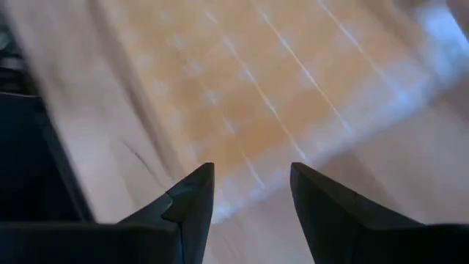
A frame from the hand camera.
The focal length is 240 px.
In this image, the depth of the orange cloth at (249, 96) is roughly 19.1 cm.
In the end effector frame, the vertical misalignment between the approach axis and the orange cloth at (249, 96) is 1.6 cm up.
